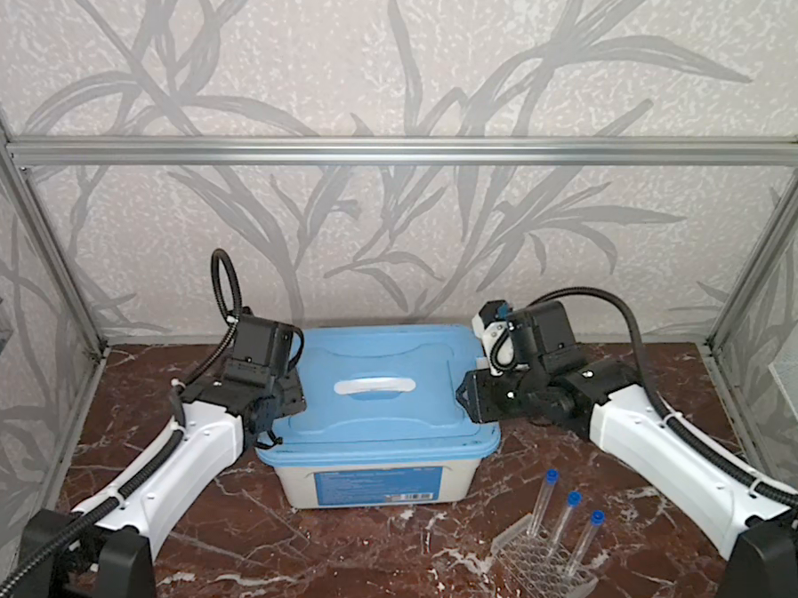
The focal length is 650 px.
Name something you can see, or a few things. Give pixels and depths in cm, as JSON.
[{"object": "clear acrylic test tube rack", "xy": [551, 582], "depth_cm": 90.7}]
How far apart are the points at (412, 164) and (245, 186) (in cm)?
26.3
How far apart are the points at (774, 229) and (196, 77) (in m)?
0.929
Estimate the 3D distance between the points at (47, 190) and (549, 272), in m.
0.844
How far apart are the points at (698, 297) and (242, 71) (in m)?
0.880
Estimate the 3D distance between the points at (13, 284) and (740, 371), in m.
1.276
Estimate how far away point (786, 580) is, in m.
0.481
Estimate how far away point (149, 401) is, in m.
1.156
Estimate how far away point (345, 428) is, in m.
0.888
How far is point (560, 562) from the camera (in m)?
0.938
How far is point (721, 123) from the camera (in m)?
0.961
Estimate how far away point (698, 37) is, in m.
0.869
